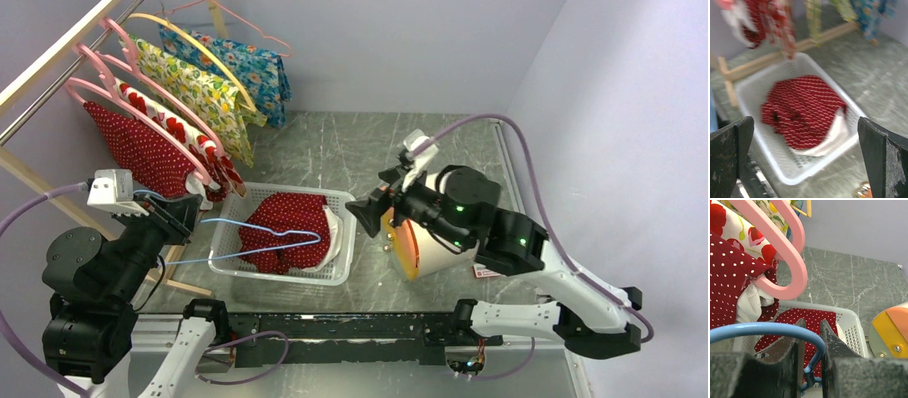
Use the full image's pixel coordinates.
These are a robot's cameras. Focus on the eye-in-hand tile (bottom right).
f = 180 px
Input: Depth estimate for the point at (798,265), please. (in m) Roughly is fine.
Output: 0.17 meters from the camera.
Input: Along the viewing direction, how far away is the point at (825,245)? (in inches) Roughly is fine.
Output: Depth: 34 inches.
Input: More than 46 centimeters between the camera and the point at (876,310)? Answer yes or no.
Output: yes
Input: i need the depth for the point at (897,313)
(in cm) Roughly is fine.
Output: It's roughly 49 centimeters from the lens.
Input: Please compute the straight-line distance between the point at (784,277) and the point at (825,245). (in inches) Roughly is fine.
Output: 12 inches
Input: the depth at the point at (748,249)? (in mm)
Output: Approximately 267 millimeters.
